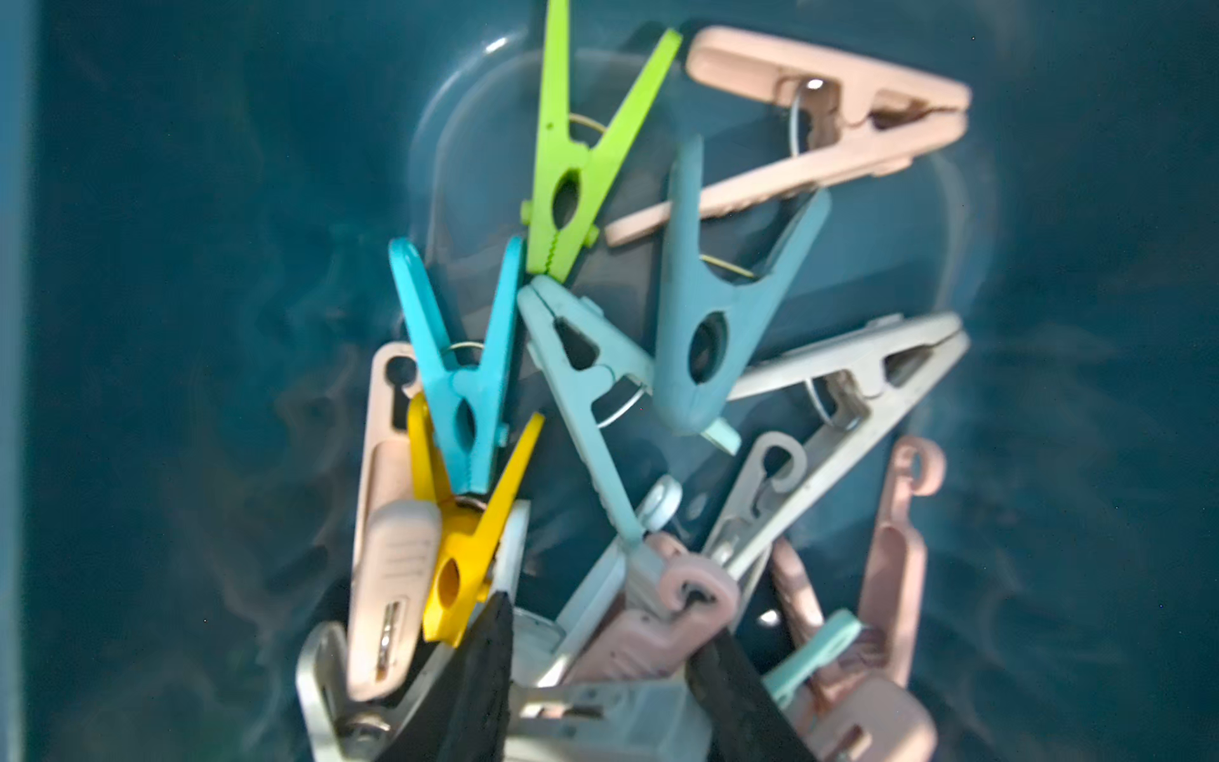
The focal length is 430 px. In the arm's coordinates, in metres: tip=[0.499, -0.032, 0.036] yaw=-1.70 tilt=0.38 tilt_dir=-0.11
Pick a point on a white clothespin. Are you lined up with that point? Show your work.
White clothespin: pixel (886, 112)
Going straight down, the gripper lands at: (599, 616)
Error right in the image ≈ 0.061 m
Error up in the image ≈ 0.104 m
Image right, in the arm's axes = (cos(yaw), sin(yaw)) = (cos(-1.70), sin(-1.70)) = (-0.129, -0.992)
Image up, in the arm's axes = (-sin(yaw), cos(yaw)) = (0.992, -0.129)
Move = error right × image right + error up × image up = 0.061 × (-0.129, -0.992) + 0.104 × (0.992, -0.129) = (0.095, -0.074) m
New position = tip + move = (0.499, -0.032) + (0.095, -0.074) = (0.594, -0.106) m
Distance to move = √(0.095² + (-0.074)²) = 0.120 m
Lined up (within 0.02 m)? 0.120 ≥ 0.02, so no
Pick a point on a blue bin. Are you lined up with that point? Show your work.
Blue bin: pixel (226, 144)
Going straight down, the gripper lands at: (599, 616)
Error right in the image ≈ -0.057 m
Error up in the image ≈ 0.085 m
Image right, in the arm's axes = (cos(yaw), sin(yaw)) = (cos(-1.70), sin(-1.70)) = (-0.129, -0.992)
Image up, in the arm's axes = (-sin(yaw), cos(yaw)) = (0.992, -0.129)
Move = error right × image right + error up × image up = -0.057 × (-0.129, -0.992) + 0.085 × (0.992, -0.129) = (0.092, 0.046) m
New position = tip + move = (0.499, -0.032) + (0.092, 0.046) = (0.591, 0.014) m
Distance to move = √(0.092² + 0.046²) = 0.103 m
Lined up (within 0.02 m)? 0.103 ≥ 0.02, so no
